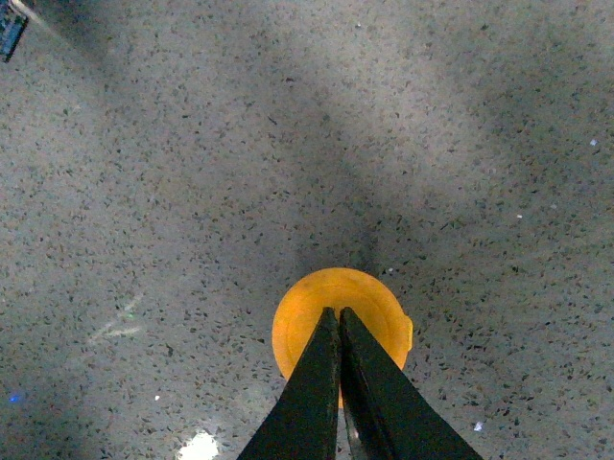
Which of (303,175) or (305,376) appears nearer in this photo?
(305,376)

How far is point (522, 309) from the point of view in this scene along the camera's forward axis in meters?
0.15

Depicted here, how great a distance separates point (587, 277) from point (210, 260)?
0.529 ft

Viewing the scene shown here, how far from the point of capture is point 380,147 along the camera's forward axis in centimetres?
17.6

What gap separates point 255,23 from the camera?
0.20m

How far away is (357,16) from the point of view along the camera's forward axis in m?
0.19

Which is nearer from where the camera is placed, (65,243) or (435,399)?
(435,399)

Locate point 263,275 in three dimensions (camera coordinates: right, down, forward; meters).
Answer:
(-0.020, 0.019, 0.176)

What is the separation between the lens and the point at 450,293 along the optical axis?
0.518 ft

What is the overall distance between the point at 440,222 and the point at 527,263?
0.04 m

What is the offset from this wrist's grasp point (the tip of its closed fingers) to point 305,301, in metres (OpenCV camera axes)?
(-0.008, -0.004, 0.004)

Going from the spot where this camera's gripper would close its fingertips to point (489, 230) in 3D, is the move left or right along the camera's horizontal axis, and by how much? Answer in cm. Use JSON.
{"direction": "right", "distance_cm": 6.9}

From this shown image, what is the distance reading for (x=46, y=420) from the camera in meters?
0.18

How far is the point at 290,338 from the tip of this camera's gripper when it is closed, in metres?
0.01

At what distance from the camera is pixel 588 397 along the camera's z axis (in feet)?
0.48

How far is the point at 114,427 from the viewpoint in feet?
0.57

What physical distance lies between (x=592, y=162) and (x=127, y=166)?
0.22 metres

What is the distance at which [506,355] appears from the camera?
0.504 feet

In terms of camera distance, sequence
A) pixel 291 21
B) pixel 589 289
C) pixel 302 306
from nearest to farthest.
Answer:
pixel 302 306 → pixel 589 289 → pixel 291 21

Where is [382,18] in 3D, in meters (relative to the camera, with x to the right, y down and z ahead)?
(0.037, -0.107, 0.187)

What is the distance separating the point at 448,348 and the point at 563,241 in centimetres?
6.5

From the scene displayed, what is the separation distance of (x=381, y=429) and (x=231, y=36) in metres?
0.20

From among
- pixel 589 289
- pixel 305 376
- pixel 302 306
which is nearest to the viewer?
pixel 305 376

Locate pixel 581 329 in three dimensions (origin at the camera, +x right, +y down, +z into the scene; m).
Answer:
(0.110, 0.038, 0.151)

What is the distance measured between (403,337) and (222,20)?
7.49 inches

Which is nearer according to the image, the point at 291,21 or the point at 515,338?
the point at 515,338

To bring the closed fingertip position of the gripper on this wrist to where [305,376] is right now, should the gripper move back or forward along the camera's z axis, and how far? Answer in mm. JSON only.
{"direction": "back", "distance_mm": 28}
